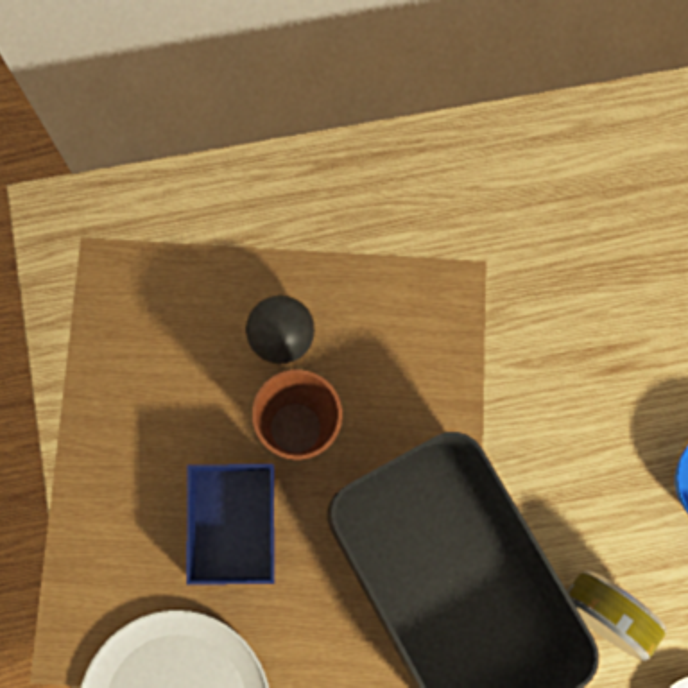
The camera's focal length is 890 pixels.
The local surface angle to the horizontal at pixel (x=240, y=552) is 0°.
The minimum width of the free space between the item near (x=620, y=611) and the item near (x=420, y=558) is 6 mm.
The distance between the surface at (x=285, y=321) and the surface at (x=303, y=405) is 95 mm.
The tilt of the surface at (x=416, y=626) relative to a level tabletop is 0°.
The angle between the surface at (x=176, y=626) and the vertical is 68°.
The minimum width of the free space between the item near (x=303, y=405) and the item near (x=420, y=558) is 37 mm.
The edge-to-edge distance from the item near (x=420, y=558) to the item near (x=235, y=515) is 50 mm.
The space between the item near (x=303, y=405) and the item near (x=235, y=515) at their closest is 11 mm.
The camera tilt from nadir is 12°.
